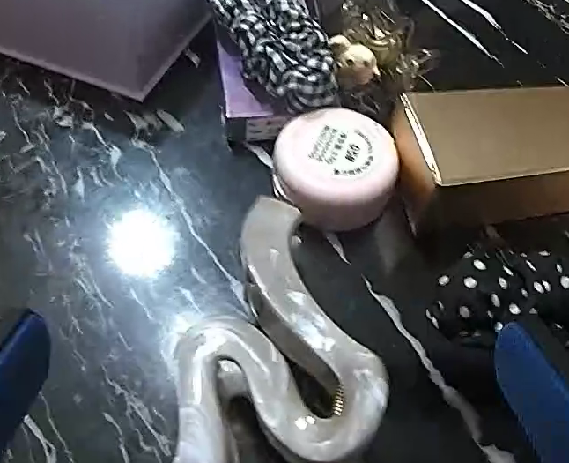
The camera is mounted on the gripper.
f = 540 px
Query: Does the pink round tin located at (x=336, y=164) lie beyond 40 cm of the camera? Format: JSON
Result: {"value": false}
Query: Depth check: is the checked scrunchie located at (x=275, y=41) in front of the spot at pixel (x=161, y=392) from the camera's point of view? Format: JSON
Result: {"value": false}
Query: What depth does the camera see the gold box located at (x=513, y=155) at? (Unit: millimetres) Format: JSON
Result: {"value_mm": 192}
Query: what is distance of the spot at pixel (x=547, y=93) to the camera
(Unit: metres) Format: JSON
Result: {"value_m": 0.211}
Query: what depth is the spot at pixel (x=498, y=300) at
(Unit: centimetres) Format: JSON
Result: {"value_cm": 14.1}
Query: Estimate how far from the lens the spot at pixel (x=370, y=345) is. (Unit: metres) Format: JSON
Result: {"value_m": 0.189}
